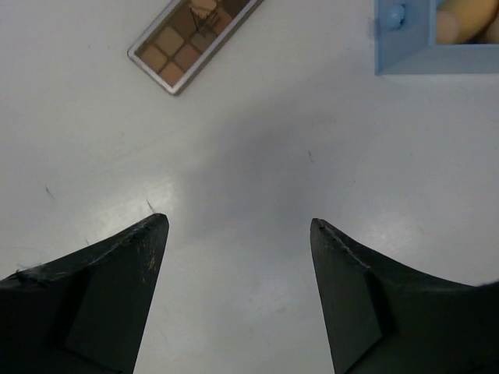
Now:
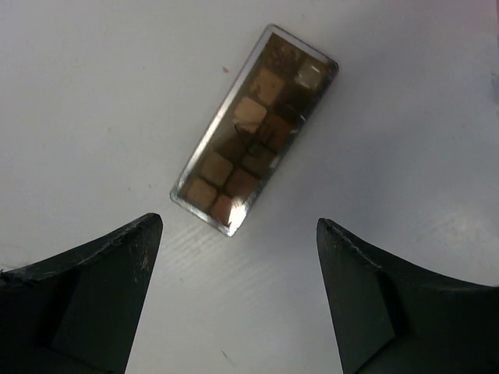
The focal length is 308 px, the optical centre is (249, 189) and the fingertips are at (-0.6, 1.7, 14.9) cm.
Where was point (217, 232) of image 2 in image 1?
[163, 89]
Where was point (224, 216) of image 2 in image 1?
[170, 79]
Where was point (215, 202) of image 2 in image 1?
[164, 66]
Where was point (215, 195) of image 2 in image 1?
[165, 62]
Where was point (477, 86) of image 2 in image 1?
[359, 24]
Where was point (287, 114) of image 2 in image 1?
[230, 10]
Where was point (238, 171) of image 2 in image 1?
[186, 45]
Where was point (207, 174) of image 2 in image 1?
[160, 44]
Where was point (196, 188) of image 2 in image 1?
[150, 52]
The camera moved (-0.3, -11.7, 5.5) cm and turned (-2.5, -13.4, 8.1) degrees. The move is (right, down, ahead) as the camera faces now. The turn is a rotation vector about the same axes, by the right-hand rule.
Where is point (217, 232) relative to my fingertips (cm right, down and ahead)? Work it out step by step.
Same point in image 1: (163, 89)
Lens distortion: small
Without the rotation = (163, 89) rotated by (2.5, 13.4, -8.1) degrees = (223, 86)
Parallax in y = 86 - 232 = -146 px
Pixels from centre = 86 - 189 = -103 px
Depth = (focal length * move down - pixels from centre * move ahead) / parallax = (308 * (-11.7) - (-103) * 5.5) / (-146) = (-3603.6 - (-566.5)) / (-146) = -3037.1 / (-146) = 20.8 cm
Right of the camera = (x - centre x) * depth / focal length = (217 - 249) * 20.8 / 308 = -2.2 cm
Down from the camera = (y - centre y) * depth / focal length = (232 - 189) * 20.8 / 308 = 2.9 cm
From the fingertips = (right, down, depth) - fingertips = (-2.2, 2.9, 20.8) - (-0.6, 1.7, 14.9) = (-1.6, 1.2, 5.9) cm
Between the fingers? no
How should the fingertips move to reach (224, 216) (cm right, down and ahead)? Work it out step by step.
Same point in image 1: (170, 79)
Lens distortion: small
Without the rotation = (170, 79) rotated by (2.5, 13.4, -8.1) degrees = (228, 75)
Parallax in y = 75 - 216 = -141 px
Pixels from centre = 75 - 189 = -114 px
Depth = (focal length * move down - pixels from centre * move ahead) / parallax = (308 * (-11.7) - (-114) * 5.5) / (-141) = (-3603.6 - (-627)) / (-141) = -2976.6 / (-141) = 21.1 cm
Right of the camera = (x - centre x) * depth / focal length = (224 - 249) * 21.1 / 308 = -1.7 cm
Down from the camera = (y - centre y) * depth / focal length = (216 - 189) * 21.1 / 308 = 1.8 cm
From the fingertips = (right, down, depth) - fingertips = (-1.7, 1.8, 21.1) - (-0.6, 1.7, 14.9) = (-1.1, 0.1, 6.2) cm
Between the fingers? no
